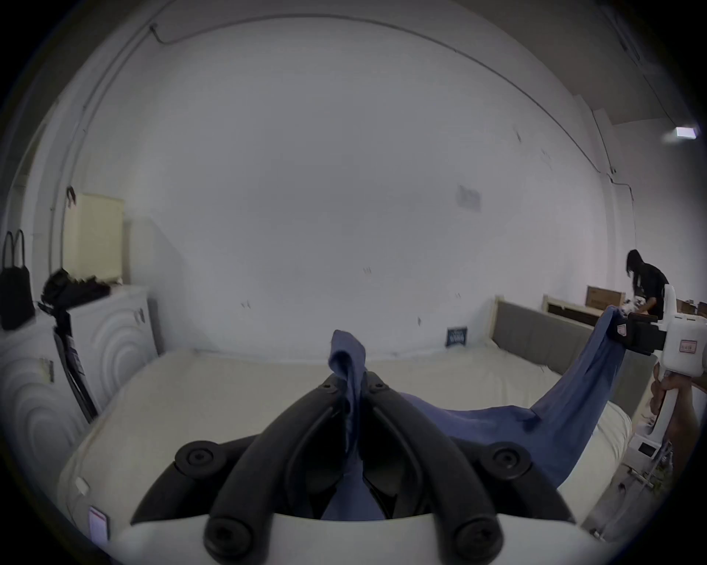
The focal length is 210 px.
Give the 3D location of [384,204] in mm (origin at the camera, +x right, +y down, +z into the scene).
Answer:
(168, -428, 1079)

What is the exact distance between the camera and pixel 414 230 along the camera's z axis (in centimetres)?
113.1

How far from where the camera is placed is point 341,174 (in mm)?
1014

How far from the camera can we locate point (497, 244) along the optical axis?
4.156 feet

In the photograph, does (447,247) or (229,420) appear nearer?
(229,420)

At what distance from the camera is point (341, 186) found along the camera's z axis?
102.2cm

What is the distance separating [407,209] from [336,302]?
65.2 cm

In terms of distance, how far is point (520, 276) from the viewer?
135.6cm

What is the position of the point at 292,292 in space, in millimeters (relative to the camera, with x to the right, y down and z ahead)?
(-315, 46, 1048)

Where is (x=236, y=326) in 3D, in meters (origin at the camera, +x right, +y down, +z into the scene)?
(-0.642, 0.234, 1.011)

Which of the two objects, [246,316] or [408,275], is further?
[408,275]

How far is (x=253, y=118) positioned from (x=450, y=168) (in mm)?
1247

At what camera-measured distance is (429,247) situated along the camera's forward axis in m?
1.16

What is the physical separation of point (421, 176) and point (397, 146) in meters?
0.23

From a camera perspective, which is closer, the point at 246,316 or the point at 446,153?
the point at 246,316

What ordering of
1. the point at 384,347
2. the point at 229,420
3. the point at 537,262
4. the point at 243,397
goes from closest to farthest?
1. the point at 229,420
2. the point at 243,397
3. the point at 384,347
4. the point at 537,262

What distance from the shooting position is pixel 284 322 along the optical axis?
41.61 inches

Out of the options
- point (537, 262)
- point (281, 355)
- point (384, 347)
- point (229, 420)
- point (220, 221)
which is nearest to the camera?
point (229, 420)

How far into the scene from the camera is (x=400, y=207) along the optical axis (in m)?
1.10

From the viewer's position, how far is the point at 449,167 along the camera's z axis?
1123 mm

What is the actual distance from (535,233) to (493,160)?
75.4 cm

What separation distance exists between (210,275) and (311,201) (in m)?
0.67

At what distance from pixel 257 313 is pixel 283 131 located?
1009 mm
